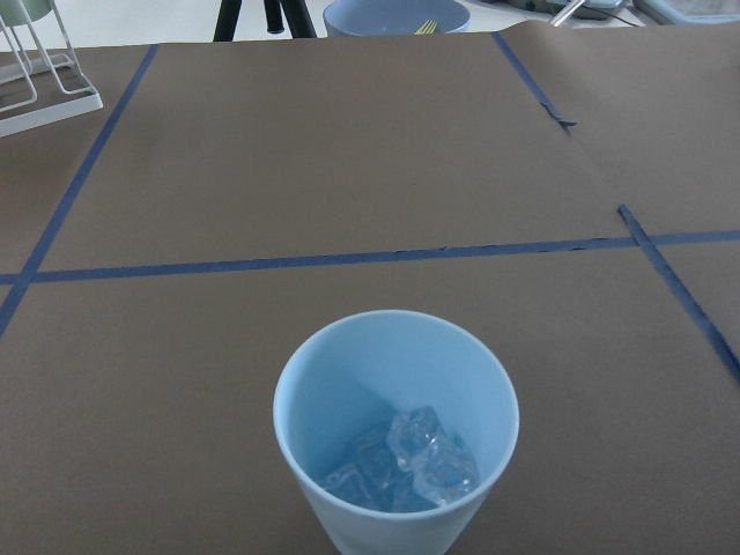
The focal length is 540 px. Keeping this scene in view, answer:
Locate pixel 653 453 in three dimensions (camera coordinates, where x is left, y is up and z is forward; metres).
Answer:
(-0.131, -0.080, 0.249)

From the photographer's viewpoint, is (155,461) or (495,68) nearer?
(155,461)

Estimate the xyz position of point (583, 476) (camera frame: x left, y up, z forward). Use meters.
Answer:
(-0.095, -0.088, 0.241)

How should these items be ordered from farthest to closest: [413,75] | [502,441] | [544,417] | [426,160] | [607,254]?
1. [413,75]
2. [426,160]
3. [607,254]
4. [544,417]
5. [502,441]

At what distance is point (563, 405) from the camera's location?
26.8 cm

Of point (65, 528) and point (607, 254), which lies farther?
point (607, 254)

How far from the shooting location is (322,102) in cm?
51.3

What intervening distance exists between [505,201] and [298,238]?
15.4cm

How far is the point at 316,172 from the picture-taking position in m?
0.425

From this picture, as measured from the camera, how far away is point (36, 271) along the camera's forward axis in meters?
0.344

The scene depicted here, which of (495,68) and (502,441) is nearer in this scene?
(502,441)

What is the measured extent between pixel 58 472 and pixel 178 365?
0.072m

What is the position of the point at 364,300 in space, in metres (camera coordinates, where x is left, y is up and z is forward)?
(0.004, -0.012, 0.323)

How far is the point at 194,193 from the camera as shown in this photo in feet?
1.328

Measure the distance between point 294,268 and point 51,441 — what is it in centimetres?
15.9

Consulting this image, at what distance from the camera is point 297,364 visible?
0.610ft

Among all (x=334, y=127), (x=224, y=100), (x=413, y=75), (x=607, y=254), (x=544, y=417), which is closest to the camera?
(x=544, y=417)

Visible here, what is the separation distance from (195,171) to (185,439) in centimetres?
24.1

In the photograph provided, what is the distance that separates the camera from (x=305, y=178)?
418 millimetres

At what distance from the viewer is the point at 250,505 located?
0.766 ft

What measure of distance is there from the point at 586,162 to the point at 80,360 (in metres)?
0.386

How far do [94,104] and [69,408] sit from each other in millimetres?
344

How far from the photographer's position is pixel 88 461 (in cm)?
24.8
